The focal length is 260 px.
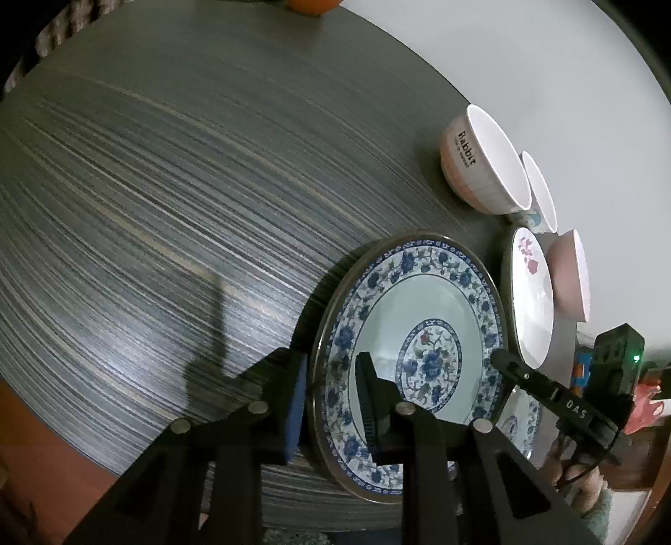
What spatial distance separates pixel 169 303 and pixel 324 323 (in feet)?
0.253

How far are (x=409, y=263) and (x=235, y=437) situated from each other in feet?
0.443

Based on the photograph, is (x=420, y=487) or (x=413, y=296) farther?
(x=413, y=296)

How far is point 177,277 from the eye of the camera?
11.2 cm

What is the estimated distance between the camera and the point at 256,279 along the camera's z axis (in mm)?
130

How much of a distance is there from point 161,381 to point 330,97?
0.760 ft

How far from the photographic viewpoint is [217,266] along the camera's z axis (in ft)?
0.400

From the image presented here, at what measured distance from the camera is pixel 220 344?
0.118 meters

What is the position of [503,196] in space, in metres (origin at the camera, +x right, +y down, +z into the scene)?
(0.142, -0.076, 0.170)

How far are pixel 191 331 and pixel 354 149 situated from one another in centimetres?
16.2

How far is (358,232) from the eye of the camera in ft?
0.536

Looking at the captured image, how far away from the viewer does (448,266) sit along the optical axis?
176 mm

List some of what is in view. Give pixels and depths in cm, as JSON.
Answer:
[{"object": "blue-and-white plate", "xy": [411, 356], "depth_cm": 15.9}, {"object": "dark round table", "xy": [167, 209], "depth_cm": 11.3}]

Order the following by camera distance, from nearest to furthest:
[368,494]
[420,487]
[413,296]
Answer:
[420,487] < [368,494] < [413,296]

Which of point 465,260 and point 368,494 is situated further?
point 465,260

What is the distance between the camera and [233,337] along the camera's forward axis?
0.396 feet

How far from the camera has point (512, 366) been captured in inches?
6.89

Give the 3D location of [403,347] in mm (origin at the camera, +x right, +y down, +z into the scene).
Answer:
(45, 38, 156)
